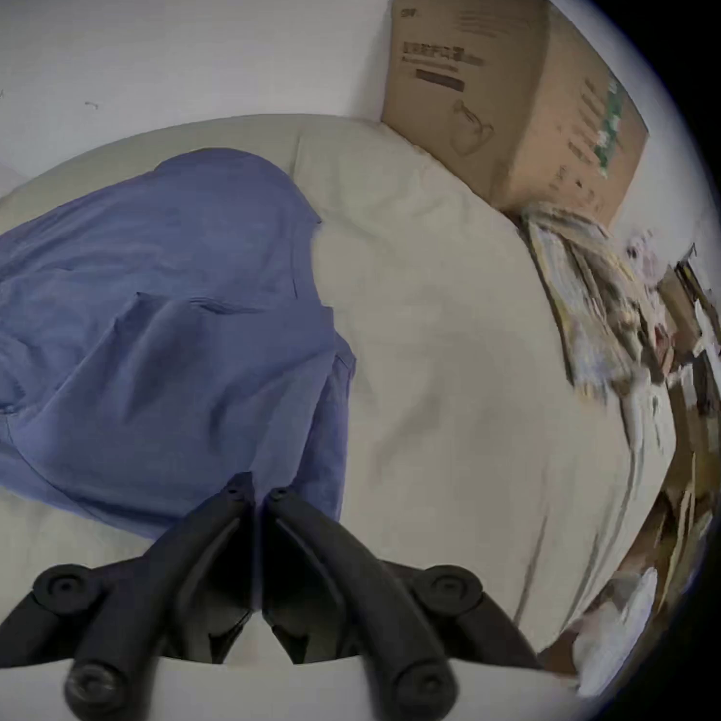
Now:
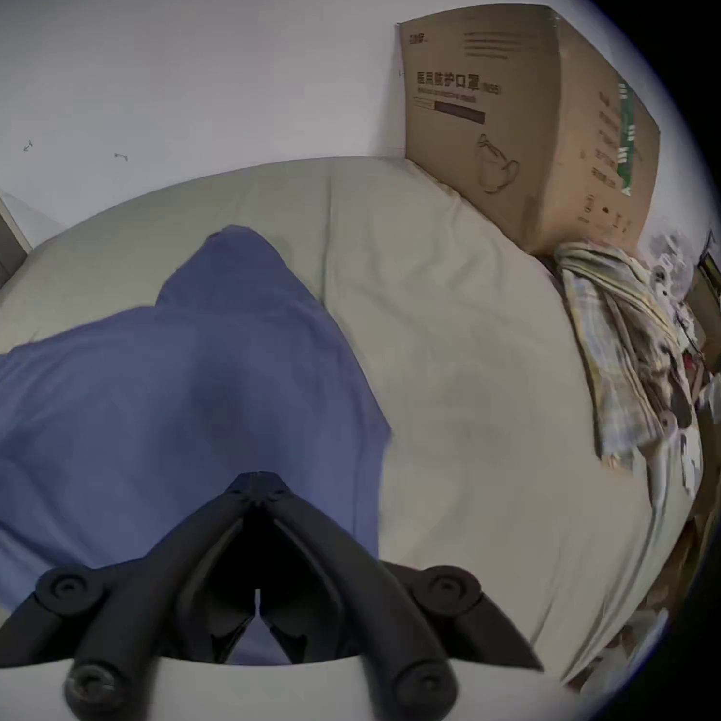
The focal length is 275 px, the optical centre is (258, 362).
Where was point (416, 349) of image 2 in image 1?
[377, 263]
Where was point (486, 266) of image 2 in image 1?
[451, 210]
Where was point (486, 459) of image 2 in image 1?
[457, 368]
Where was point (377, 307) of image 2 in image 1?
[338, 227]
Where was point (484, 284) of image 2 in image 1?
[448, 222]
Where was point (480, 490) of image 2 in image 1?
[454, 399]
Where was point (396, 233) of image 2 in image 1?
[361, 174]
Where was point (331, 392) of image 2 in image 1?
[287, 292]
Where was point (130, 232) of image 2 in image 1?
[94, 174]
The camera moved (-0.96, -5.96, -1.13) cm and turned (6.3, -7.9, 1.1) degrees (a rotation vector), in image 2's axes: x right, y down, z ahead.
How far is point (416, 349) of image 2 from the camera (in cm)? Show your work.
In image 1: (377, 263)
Lens distortion: too large to triangulate
Estimated depth ≈ 24.1 cm
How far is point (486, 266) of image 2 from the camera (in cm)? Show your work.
In image 1: (451, 210)
Lens distortion: too large to triangulate
Estimated depth ≈ 29.4 cm
